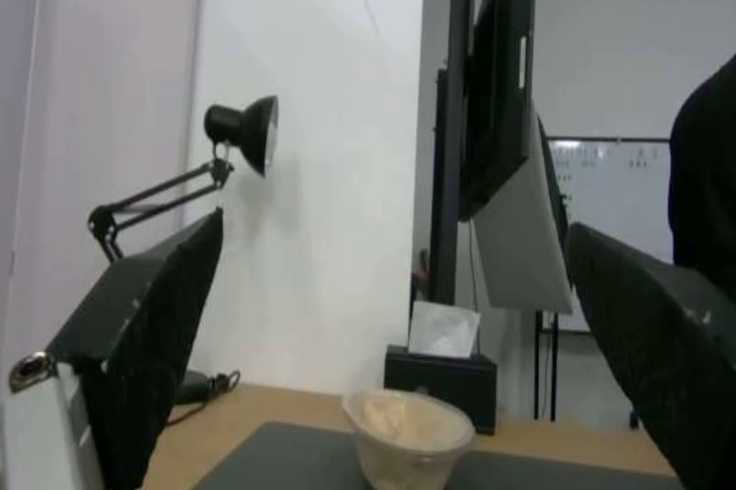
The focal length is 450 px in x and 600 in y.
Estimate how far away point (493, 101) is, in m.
1.03
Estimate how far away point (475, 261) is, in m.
2.90
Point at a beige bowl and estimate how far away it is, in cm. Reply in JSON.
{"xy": [409, 450], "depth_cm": 46.0}
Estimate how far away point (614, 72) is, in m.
2.86
